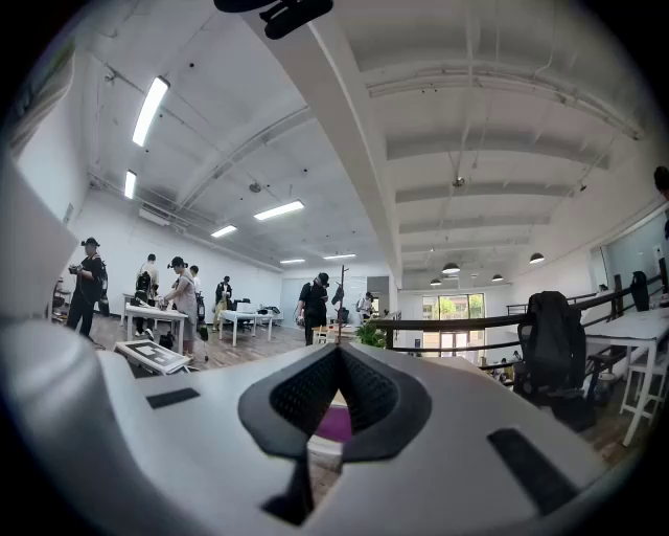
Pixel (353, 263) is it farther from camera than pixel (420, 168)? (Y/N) Y
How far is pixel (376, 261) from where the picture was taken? around 20.3 ft
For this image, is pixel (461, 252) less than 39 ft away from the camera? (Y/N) Y
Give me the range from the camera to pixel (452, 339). around 20.7 ft
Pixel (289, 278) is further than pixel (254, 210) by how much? around 9.1 ft
